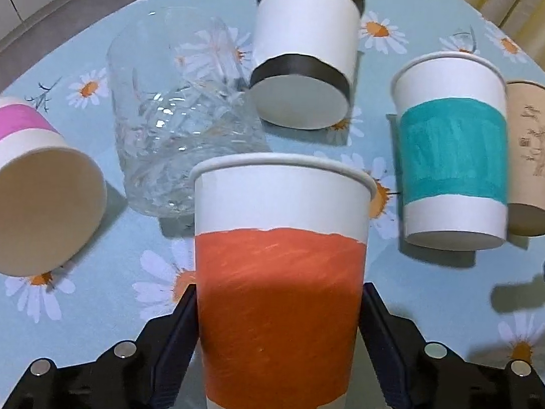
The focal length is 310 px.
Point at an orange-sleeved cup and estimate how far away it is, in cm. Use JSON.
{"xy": [279, 222], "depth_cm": 8.7}
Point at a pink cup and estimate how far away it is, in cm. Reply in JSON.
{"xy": [37, 191], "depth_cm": 10.1}
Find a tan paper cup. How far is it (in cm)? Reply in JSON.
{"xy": [535, 112], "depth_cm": 13.6}
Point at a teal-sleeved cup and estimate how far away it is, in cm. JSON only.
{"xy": [449, 98], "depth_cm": 12.6}
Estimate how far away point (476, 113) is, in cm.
12.0
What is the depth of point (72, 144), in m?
0.165
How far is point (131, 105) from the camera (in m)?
0.111
